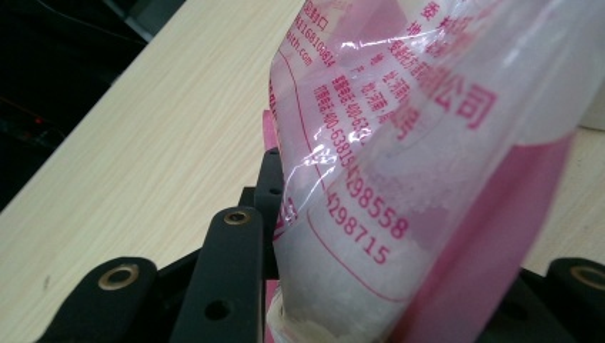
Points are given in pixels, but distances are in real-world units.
Now find how far the spot at (52, 215) is from the spot at (590, 117). Round it.
0.47 m
Report the depth value at the spot at (497, 135). Round it.
0.05 m
Check whether the distance from the camera to the spot at (190, 39) exceeds 0.51 m. Answer yes or no.
no
How far away from the viewer does the spot at (52, 215) sit? Round it.
0.35 m
please estimate depth for the spot at (46, 70)
Round it.
1.36 m
Work out how far the spot at (590, 117) is from the camera's viewpoint. Round it.
0.13 m
How far does the spot at (326, 235) lie from the point of view of this shot? Round it.
0.07 m
